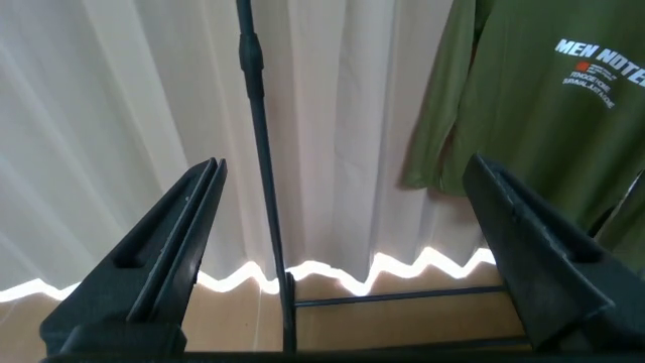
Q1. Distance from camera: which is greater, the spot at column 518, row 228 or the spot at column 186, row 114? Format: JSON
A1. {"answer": "spot at column 186, row 114"}

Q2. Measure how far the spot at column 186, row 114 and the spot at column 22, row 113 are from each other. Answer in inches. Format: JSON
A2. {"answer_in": 13.4}

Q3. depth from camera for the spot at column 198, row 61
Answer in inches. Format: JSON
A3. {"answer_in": 25.9}

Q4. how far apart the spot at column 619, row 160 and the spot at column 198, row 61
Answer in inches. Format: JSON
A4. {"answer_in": 30.0}

